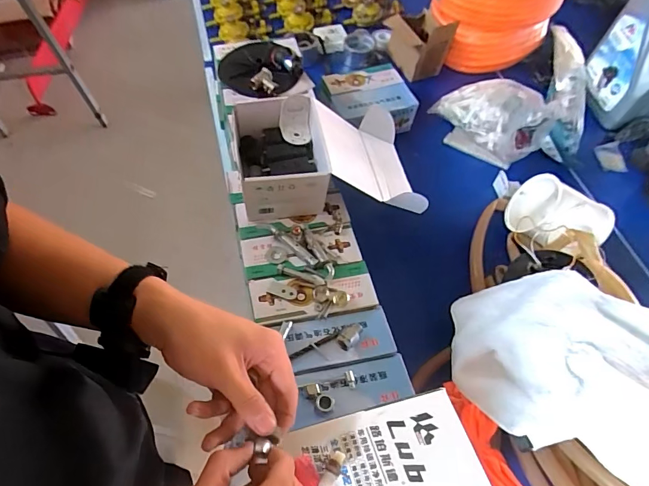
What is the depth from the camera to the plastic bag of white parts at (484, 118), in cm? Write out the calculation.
Edges: (436, 102), (540, 148)
Actual size across the line of sight ≈ 25.8 cm
Apparent size = √((540 − 436)² + (148 − 102)²) = 114 px
Focal length ≈ 400 px
Depth = focal length × actual size ÷ apparent size = 400 × 25.8 ÷ 114 = 90.5 cm
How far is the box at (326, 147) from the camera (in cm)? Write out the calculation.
Edges: (246, 210), (428, 200)
Actual size across the line of sight ≈ 30.0 cm
Apparent size = √((428 − 246)² + (210 − 200)²) = 182 px
Depth = focal length × actual size ÷ apparent size = 400 × 30.0 ÷ 182 = 65.9 cm
